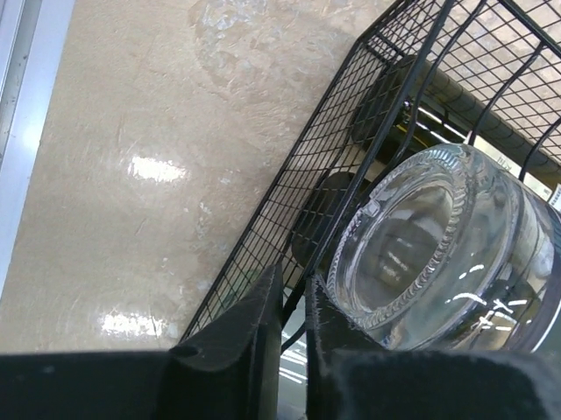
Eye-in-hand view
> What depth would a depth sensor at the camera report for the spot at pixel (282, 220)?
~27.9cm
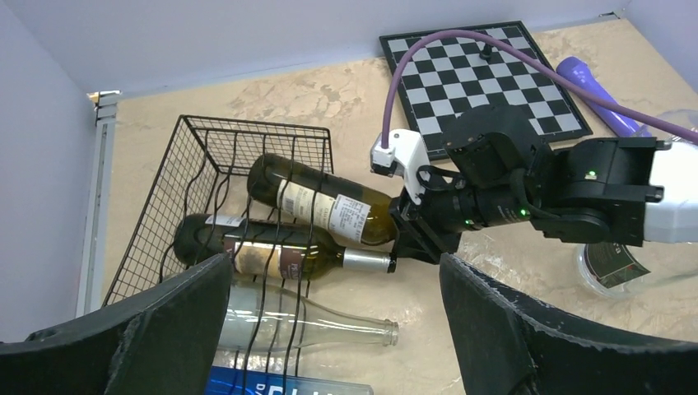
> What depth would a depth sensor at the camera report for the spot at pixel (408, 172)?
~36.3cm
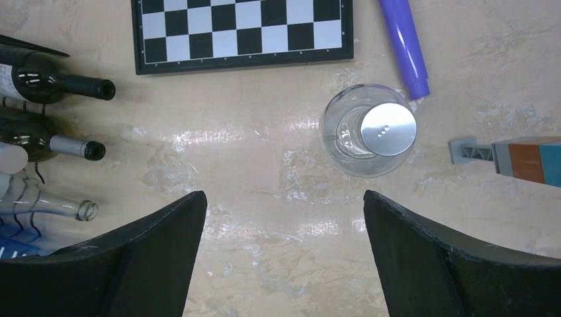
> What depth would a depth sensor at the camera report for the spot at pixel (62, 23)?
~46.0cm
